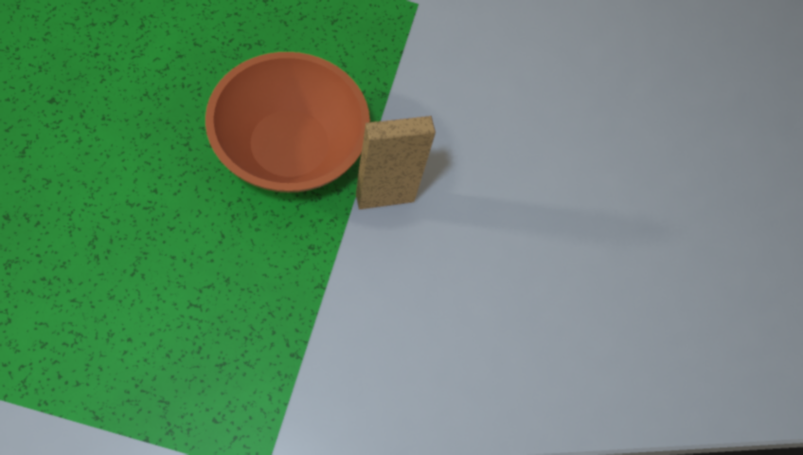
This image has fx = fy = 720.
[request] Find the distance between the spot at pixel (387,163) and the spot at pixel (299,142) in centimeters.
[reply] 8.3 cm.
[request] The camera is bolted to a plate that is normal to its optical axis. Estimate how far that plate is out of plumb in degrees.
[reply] 65°.
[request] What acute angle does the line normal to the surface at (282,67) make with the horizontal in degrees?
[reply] 25°.
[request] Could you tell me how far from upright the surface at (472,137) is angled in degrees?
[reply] 90°.
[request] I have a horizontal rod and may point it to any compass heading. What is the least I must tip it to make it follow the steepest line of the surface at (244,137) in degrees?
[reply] 47°.
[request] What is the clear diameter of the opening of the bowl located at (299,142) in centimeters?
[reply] 8.7 cm.
